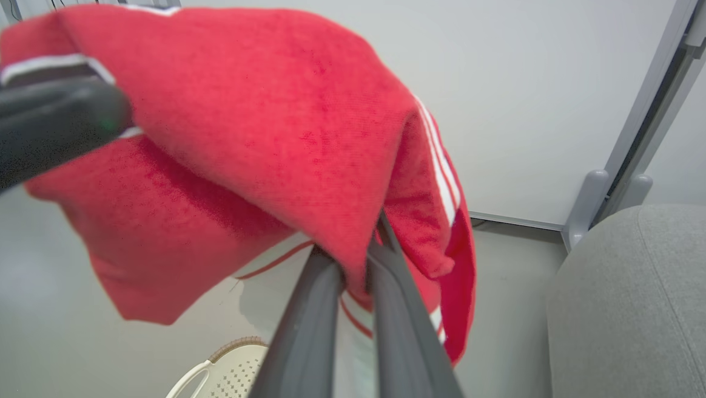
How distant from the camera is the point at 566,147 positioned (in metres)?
0.596

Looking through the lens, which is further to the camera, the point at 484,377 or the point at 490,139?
the point at 490,139

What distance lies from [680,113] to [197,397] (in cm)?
93.0

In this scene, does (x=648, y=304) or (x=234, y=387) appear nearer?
(x=648, y=304)

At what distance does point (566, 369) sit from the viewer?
0.372 meters

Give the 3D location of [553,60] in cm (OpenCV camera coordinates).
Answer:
(36.4, -25.1, 51.1)

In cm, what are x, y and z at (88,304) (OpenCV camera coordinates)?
(-65.5, 26.2, 72.0)

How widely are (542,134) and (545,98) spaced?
7.8cm

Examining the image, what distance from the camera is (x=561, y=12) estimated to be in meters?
0.465

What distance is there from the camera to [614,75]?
491 millimetres

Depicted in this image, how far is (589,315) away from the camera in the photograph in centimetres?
34.9

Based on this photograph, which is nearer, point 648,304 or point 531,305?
point 648,304

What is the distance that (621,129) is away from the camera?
21.24 inches

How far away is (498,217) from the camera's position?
75.5cm

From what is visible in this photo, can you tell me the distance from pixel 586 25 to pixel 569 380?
54.4cm

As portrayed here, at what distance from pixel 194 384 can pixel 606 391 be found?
1.646 ft

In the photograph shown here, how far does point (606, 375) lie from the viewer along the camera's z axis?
0.942 ft
